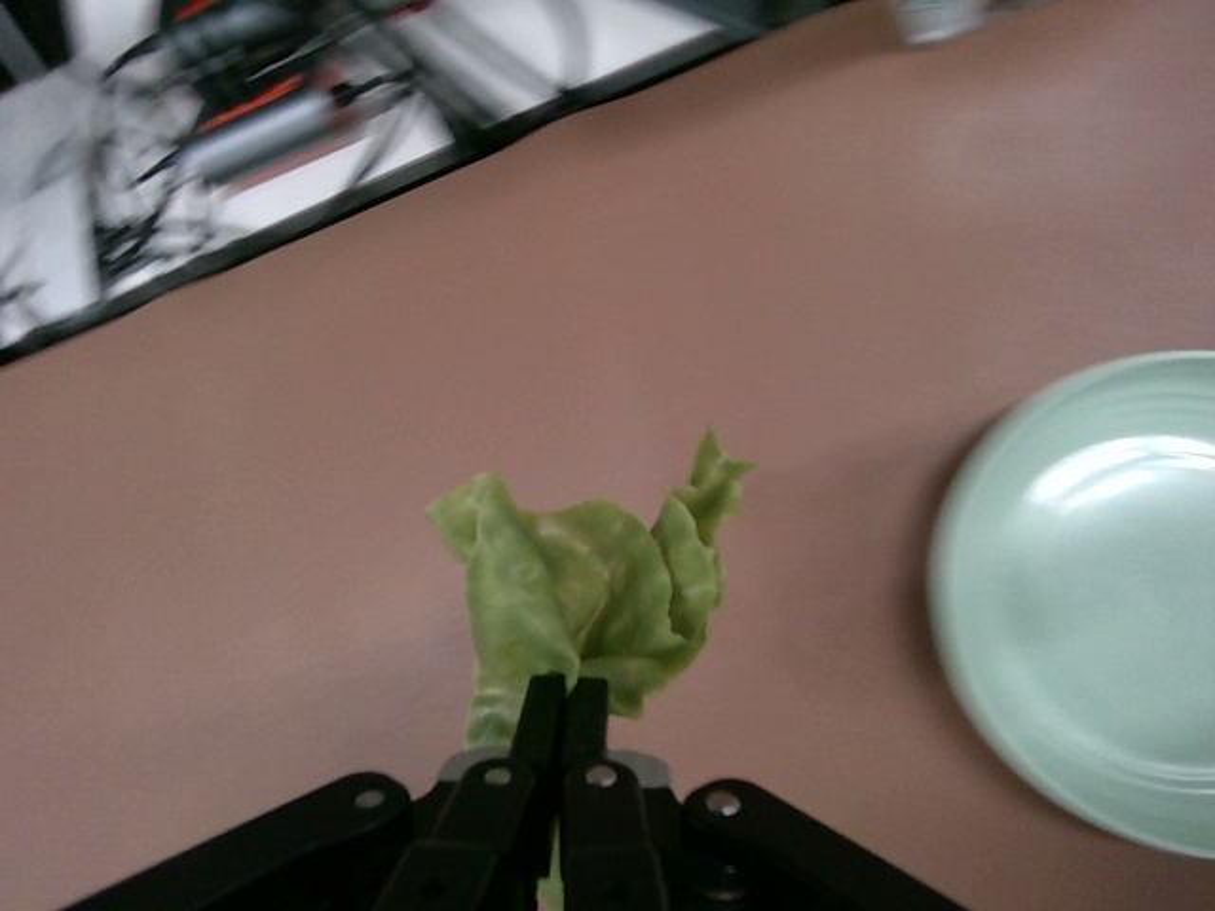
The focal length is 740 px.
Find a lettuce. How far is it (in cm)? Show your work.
Position in the image: (589, 589)
Endpoints: (588, 502), (631, 716)
Size in the image = sqrt((631 - 588)**2 + (716 - 502)**2) = 218 px
Actual size ~ 4.9 cm
Distance from the camera = focal length * actual size / size in the image = 740 * 4.9 / 218 = 16.6 cm
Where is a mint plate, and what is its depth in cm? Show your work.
Position in the image: (1102, 608)
Endpoints: (1070, 376), (1070, 813)
Size in the image = 813 - 376 = 437 px
Actual size ~ 17.4 cm
Distance from the camera = focal length * actual size / size in the image = 740 * 17.4 / 437 = 29.5 cm
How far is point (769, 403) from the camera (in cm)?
34.6
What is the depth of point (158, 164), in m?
0.437
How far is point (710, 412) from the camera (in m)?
0.351
